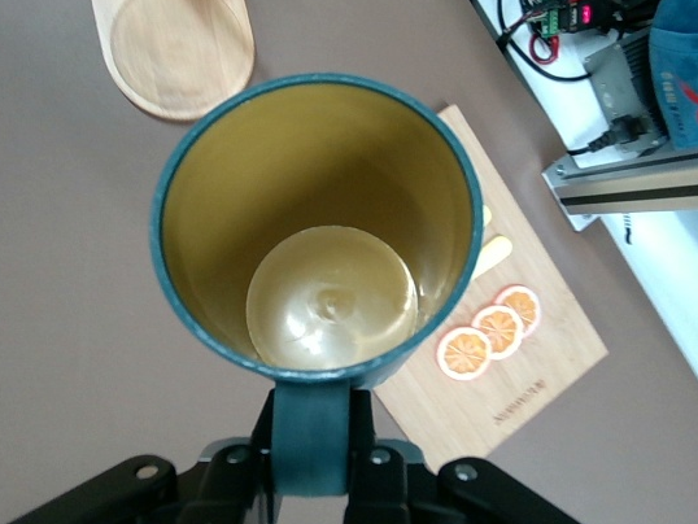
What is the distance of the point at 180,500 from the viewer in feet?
0.366

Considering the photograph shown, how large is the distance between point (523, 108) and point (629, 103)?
0.374ft

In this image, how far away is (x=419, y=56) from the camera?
52.0cm

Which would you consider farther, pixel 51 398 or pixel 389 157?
pixel 51 398

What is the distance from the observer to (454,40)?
527 mm

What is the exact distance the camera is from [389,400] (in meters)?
0.519

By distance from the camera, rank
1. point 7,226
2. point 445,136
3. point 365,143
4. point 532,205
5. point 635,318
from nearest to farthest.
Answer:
point 445,136 < point 365,143 < point 7,226 < point 532,205 < point 635,318

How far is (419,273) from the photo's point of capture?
0.587ft

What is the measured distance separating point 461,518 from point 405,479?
0.045ft

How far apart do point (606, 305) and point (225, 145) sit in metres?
0.559

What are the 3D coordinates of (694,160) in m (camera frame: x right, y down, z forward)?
(0.267, -0.079, 0.382)

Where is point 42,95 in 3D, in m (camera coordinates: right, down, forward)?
(-0.281, -0.153, 0.453)

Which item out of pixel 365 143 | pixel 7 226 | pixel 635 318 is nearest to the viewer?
pixel 365 143

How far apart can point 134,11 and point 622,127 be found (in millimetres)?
518

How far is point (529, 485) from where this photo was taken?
571 millimetres

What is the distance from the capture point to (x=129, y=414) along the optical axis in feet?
1.585

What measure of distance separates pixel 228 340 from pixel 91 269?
1.271ft

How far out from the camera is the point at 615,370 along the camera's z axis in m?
0.585

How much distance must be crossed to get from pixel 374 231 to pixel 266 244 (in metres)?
0.040

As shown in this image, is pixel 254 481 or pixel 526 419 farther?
pixel 526 419

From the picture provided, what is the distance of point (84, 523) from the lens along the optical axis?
0.096 m

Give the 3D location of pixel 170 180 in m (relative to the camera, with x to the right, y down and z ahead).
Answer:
(-0.043, -0.020, 0.121)

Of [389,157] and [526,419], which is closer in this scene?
[389,157]
